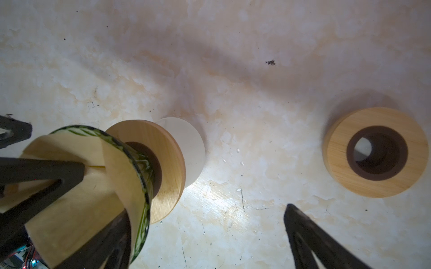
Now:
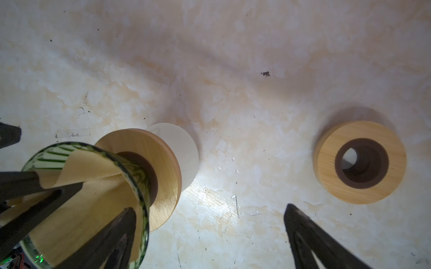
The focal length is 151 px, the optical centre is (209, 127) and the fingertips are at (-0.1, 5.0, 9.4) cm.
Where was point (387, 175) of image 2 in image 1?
[407, 166]
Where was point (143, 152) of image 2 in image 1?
[148, 143]
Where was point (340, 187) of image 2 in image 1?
[354, 179]
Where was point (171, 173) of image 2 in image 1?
[176, 166]
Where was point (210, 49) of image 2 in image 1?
[213, 40]
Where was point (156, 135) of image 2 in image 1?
[161, 127]
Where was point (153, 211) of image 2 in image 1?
[156, 203]
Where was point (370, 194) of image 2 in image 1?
[387, 187]
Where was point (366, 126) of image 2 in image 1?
[380, 112]
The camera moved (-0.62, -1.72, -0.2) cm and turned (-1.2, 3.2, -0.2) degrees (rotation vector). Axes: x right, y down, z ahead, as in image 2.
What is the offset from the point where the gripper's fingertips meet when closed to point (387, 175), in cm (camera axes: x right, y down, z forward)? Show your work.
Match in image 1: (407, 166)
Lens distortion: small
With the camera's turn undone = (407, 166) rotated by (1.2, -3.2, 0.2) degrees = (385, 161)
Shift in y = 161 − 175 = -14 px
Pixels from centre = 161 − 127 = 34 px
Depth = (focal length × move down − pixels from centre × move ahead) ÷ shift = (151 × (-1.72) − 34 × (-0.2)) ÷ (-14) = (-259.72 − (-6.8)) ÷ (-14) = -252.92 ÷ (-14) = 18.1 cm
Right of the camera ≈ 21.4 cm
Down from the camera ≈ 5.4 cm
From the fingertips = (right, down, depth) − fingertips = (21.4, 5.4, 18.1) − (-0.1, 5.0, 9.4) = (21.5, 0.4, 8.7) cm
Between the fingers? no
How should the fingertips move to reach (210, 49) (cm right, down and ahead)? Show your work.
Match in image 1: (213, 40)
Lens distortion: small
With the camera's turn undone = (213, 40) rotated by (1.2, -3.2, 0.2) degrees = (205, 36)
Shift in y = 36 − 49 = -13 px
Pixels from centre = 36 − 127 = -91 px
Depth = (focal length × move down − pixels from centre × move ahead) ÷ shift = (151 × (-1.72) − (-91) × (-0.2)) ÷ (-13) = (-259.72 − 18.2) ÷ (-13) = -277.92 ÷ (-13) = 21.4 cm
Right of the camera ≈ 0.1 cm
Down from the camera ≈ -10.4 cm
From the fingertips = (right, down, depth) − fingertips = (0.1, -10.4, 21.4) − (-0.1, 5.0, 9.4) = (0.2, -15.4, 12.0) cm
Between the fingers? no
